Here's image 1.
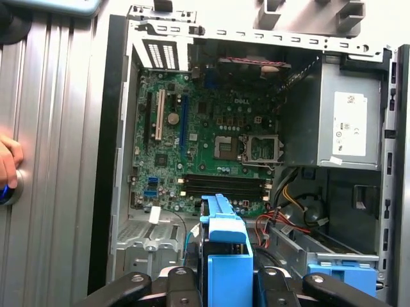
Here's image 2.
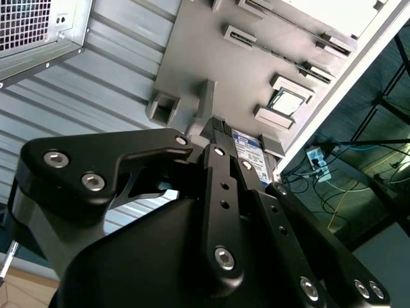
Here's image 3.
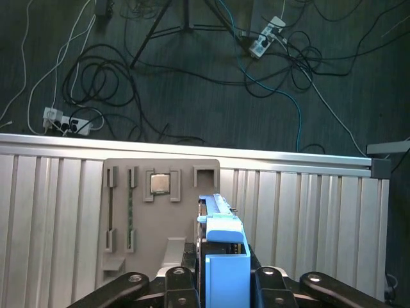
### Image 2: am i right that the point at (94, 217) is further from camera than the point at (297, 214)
no

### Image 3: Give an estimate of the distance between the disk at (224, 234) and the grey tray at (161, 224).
~13.8 inches

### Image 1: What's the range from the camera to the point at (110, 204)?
~10.9 inches

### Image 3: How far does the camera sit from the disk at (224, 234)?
~4.9 inches

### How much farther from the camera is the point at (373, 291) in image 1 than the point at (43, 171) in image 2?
9.1 inches

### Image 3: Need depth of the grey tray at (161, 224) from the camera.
~17.8 inches

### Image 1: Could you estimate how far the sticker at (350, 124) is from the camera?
~12.3 inches

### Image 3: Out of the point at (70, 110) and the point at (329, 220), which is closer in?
the point at (329, 220)

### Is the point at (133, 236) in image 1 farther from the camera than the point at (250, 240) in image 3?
no

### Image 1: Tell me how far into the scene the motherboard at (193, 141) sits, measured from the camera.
~17.4 inches

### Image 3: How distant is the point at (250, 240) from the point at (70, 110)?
~47.3 inches

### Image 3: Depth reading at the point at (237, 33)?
~52.3 inches

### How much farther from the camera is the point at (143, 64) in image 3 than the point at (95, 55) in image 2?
38.4 inches

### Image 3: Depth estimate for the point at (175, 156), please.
~18.2 inches

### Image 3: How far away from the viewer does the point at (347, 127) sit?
~53.4 inches

